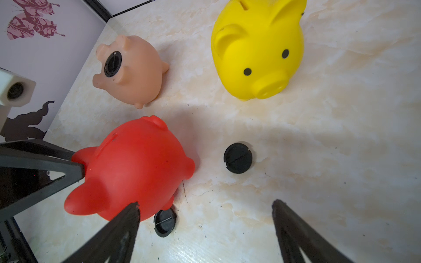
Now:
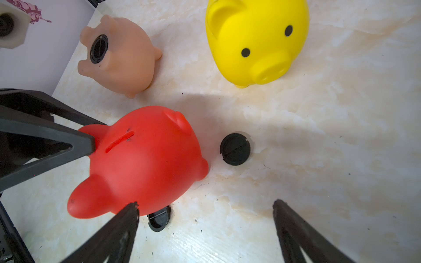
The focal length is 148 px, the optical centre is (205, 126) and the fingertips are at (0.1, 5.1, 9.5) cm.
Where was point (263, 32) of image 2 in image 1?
[262, 55]
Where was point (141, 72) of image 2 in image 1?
[150, 84]
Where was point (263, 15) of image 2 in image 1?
[262, 40]
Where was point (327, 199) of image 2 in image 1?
[324, 206]
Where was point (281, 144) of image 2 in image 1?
[281, 154]
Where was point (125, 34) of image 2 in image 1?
[137, 50]
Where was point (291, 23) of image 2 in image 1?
[287, 47]
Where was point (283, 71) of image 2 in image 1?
[282, 87]
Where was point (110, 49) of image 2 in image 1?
[123, 65]
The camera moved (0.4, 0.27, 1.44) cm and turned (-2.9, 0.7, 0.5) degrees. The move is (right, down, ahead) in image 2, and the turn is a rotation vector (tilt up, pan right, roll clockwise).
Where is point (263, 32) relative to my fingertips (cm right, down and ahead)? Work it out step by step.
Match in image 1: (262, 55)
Lens distortion: small
With the camera's turn undone = (262, 55) rotated by (2.9, -0.7, -0.5) degrees = (261, 45)
Parallax in y = 45 - 32 = 13 px
Pixels from centre = 45 - 126 = -81 px
Depth = (focal length * move down - pixels from centre * move ahead) / parallax = (148 * 0.27 - (-81) * 1.44) / 13 = (39.96 - (-116.64)) / 13 = 156.6 / 13 = 12.0 cm
Right of the camera ≈ 4.8 cm
Down from the camera ≈ -7.1 cm
Offset = (right, down, depth) - fingertips = (4.8, -7.1, 12.0) - (0.1, 5.1, 9.5) = (4.7, -12.2, 2.5) cm
Would the fingertips close on that exact spot? no
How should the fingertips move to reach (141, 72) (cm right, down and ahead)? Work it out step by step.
Match in image 1: (150, 84)
Lens distortion: small
With the camera's turn undone = (150, 84) rotated by (2.9, -0.7, -0.5) degrees = (147, 76)
Parallax in x = 147 - 141 = 6 px, too small to triangulate
Estimated depth ≈ 25.0 cm
Right of the camera ≈ -10.7 cm
Down from the camera ≈ -8.5 cm
Offset = (right, down, depth) - fingertips = (-10.7, -8.5, 25.0) - (0.1, 5.1, 9.5) = (-10.8, -13.6, 15.5) cm
Would the fingertips close on that exact spot? no
